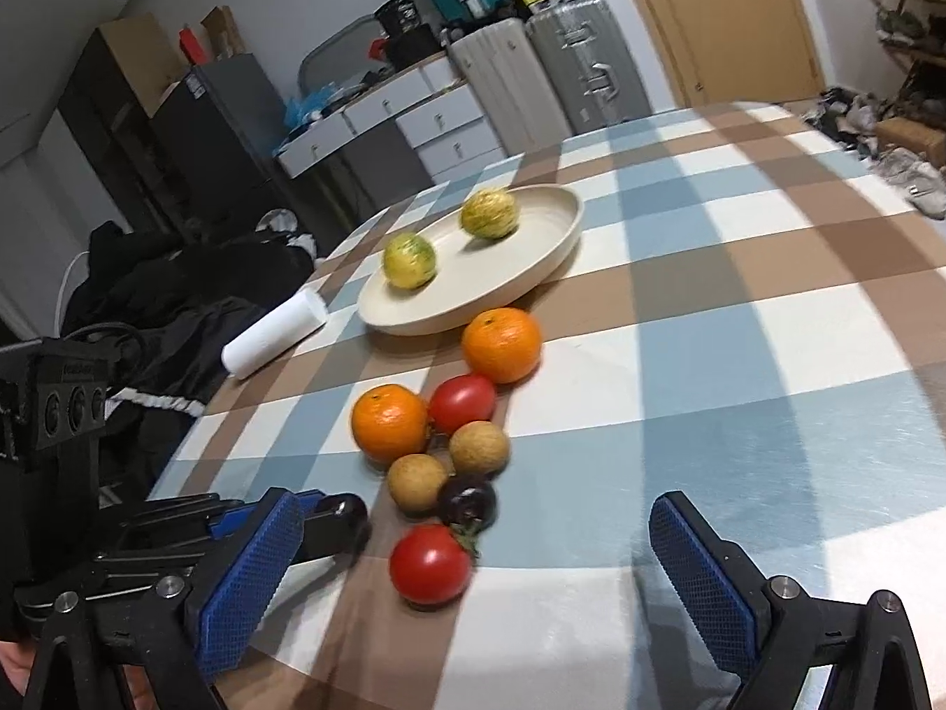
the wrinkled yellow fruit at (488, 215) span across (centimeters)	5.0
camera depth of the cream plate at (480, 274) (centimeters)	33.0
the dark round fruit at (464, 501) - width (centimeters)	2.3
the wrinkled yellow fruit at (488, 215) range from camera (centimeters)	33.9
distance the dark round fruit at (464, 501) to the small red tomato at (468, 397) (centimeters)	5.5
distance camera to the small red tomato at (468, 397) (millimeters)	200
